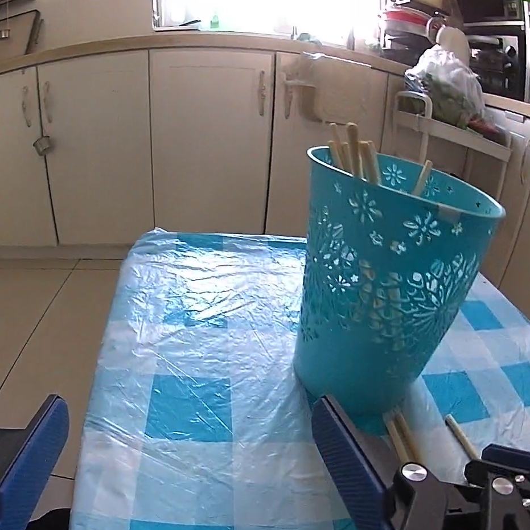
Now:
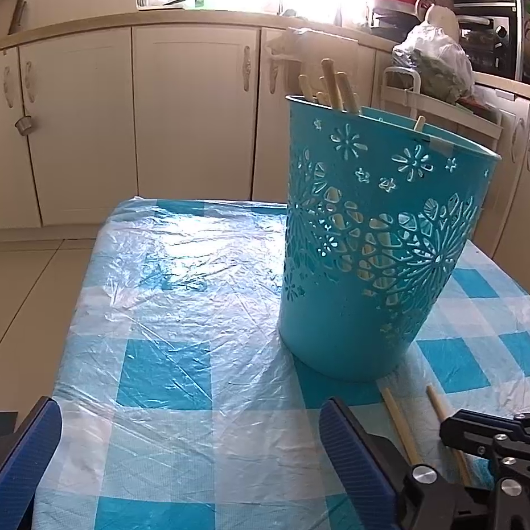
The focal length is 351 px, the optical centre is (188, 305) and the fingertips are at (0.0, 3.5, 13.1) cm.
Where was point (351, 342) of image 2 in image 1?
[360, 381]
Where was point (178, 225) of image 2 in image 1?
[198, 259]
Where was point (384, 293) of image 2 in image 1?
[391, 340]
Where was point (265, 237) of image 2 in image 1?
[281, 272]
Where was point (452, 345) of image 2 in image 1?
[456, 378]
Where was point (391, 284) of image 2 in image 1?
[399, 332]
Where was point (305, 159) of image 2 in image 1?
[324, 216]
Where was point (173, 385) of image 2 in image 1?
[197, 419]
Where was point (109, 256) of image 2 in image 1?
[133, 290]
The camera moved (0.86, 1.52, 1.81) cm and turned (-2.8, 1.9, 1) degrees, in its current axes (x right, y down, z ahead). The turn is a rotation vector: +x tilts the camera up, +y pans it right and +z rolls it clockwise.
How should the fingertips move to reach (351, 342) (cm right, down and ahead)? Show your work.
Same point in image 1: (360, 381)
Lens distortion: too large to triangulate
Estimated depth ≈ 18.8 cm
Right of the camera ≈ 9.5 cm
Down from the camera ≈ 2.2 cm
Offset = (right, down, depth) - fingertips = (9.5, 2.2, 18.8) - (0.0, 3.5, 13.1) = (9.5, -1.3, 5.7) cm
Between the fingers? no
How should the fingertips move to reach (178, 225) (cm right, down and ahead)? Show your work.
Same point in image 1: (198, 259)
Lens distortion: too large to triangulate
Estimated depth ≈ 36.6 cm
Right of the camera ≈ -1.0 cm
Down from the camera ≈ -8.5 cm
Offset = (right, down, depth) - fingertips = (-1.0, -8.5, 36.6) - (0.0, 3.5, 13.1) = (-1.0, -12.0, 23.5) cm
Between the fingers? no
